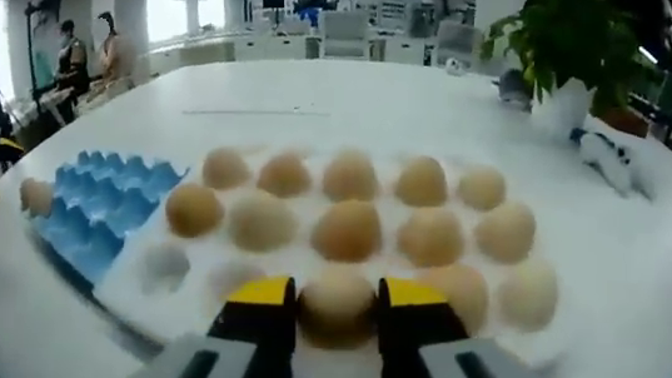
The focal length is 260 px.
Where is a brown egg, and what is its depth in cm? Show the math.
Location: (347, 235)
Edges: (313, 231), (381, 231)
Size in pixels = 381 - 313 = 68 px
True size ≈ 3.9 cm
Distance = focal length × true size / size in pixels = 260 × 3.9 / 68 = 14.9 cm
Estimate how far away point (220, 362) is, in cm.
4.4
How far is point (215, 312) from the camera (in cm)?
10.7
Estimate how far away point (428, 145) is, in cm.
33.5
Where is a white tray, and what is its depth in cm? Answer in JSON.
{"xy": [163, 316], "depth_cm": 9.9}
